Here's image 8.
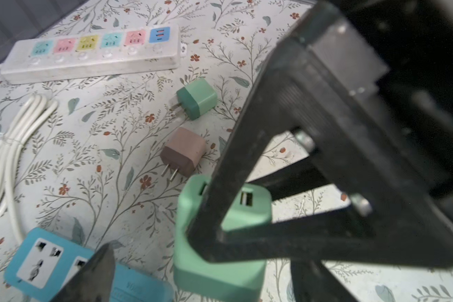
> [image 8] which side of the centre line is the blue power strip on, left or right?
Left.
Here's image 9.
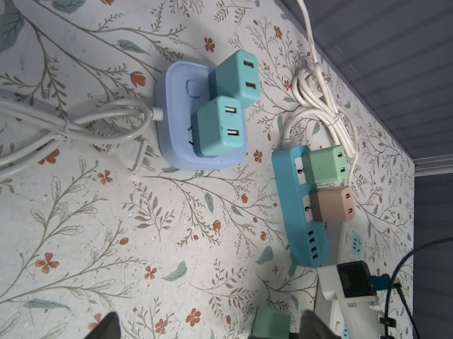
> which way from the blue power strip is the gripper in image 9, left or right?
Left.
